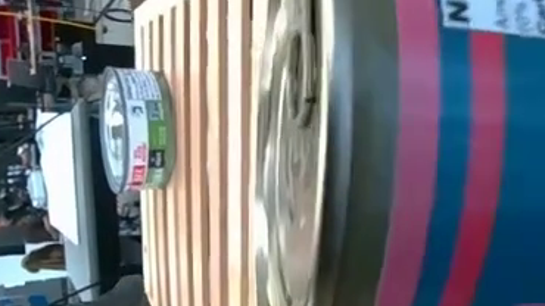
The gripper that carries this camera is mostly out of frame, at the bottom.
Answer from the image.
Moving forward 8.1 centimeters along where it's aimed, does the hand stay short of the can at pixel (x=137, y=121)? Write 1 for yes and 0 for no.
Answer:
1
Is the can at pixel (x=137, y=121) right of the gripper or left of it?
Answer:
Going by the photo, left.
